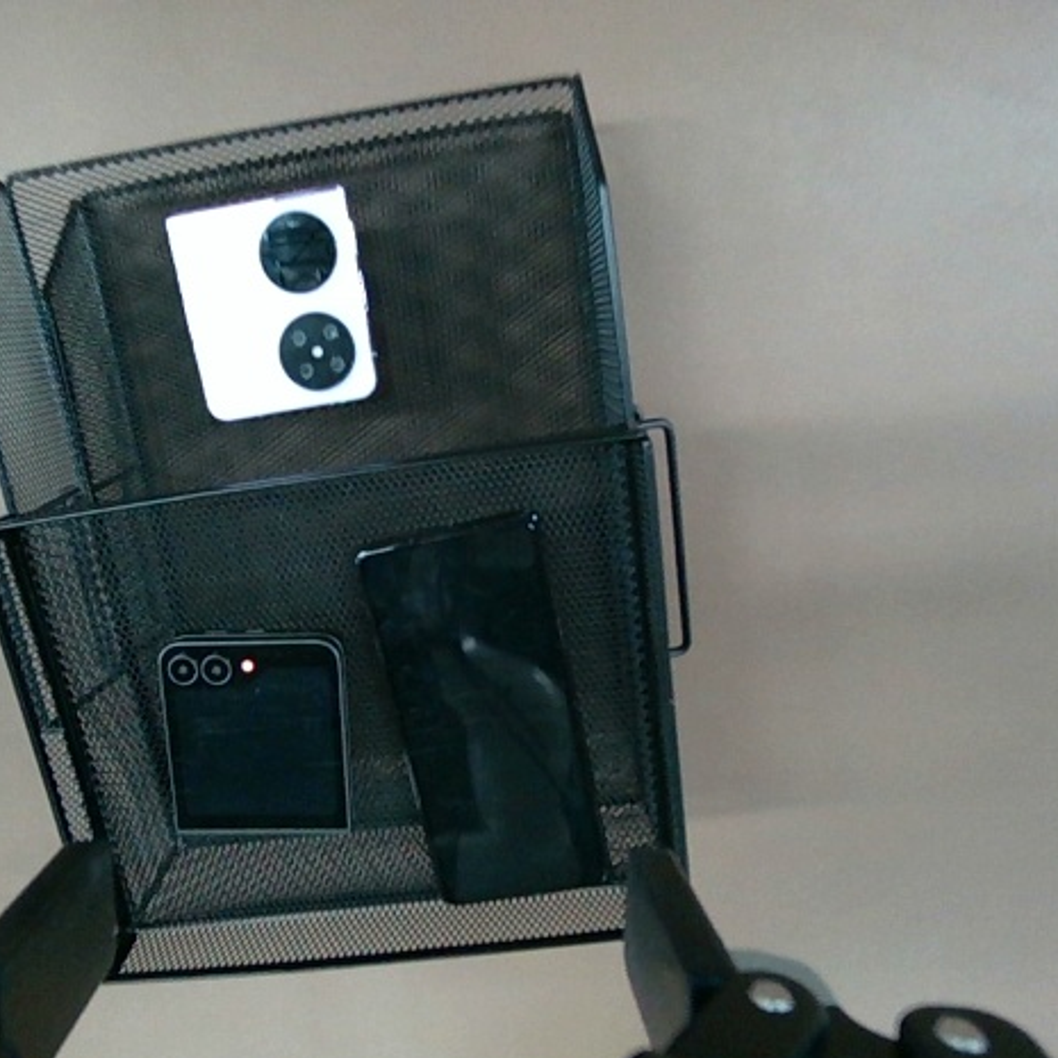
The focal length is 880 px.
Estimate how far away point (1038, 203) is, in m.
0.410
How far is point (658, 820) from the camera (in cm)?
36.5
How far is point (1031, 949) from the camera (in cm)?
51.0
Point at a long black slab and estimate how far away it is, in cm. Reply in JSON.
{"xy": [478, 704], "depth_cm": 34.0}
